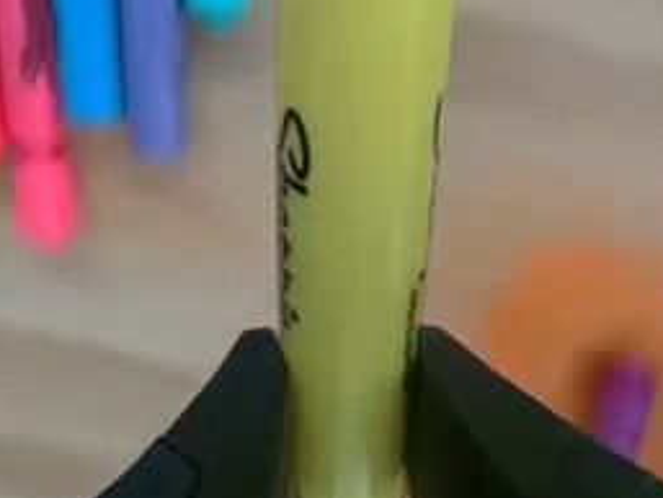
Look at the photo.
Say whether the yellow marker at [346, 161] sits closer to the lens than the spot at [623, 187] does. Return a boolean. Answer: true
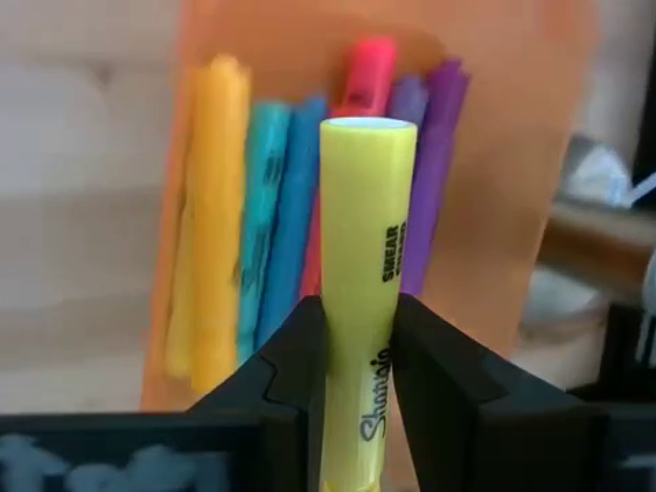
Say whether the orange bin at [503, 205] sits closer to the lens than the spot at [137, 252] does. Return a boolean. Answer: false
